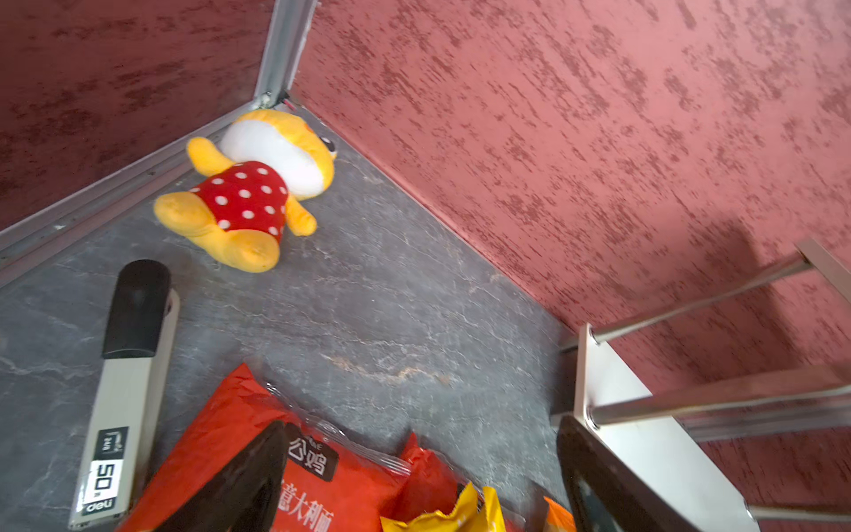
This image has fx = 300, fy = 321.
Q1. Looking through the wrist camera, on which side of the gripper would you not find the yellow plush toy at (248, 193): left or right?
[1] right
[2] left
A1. [1] right

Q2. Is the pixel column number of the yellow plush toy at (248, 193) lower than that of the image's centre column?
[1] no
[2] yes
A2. [2] yes

